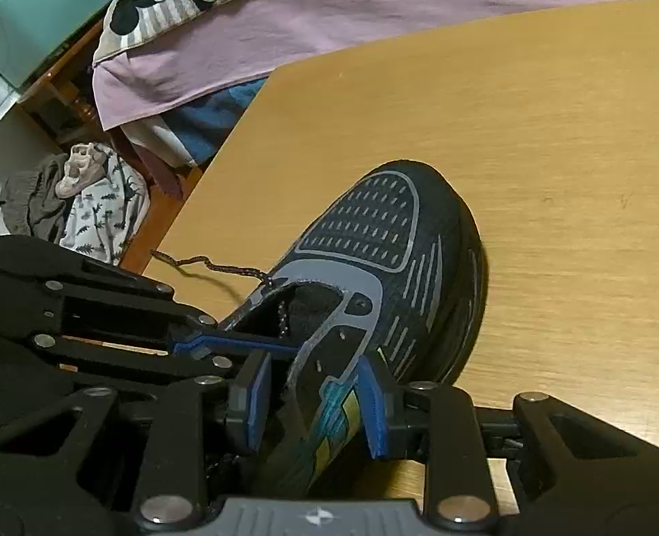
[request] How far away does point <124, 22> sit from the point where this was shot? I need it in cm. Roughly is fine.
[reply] 62 cm
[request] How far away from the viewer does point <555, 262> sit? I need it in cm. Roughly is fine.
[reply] 24 cm
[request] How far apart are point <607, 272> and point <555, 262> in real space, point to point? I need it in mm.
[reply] 28 mm
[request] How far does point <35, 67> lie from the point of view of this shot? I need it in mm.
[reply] 1089 mm
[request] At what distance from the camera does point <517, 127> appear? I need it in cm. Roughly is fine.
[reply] 31 cm
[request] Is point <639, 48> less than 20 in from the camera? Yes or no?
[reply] Yes
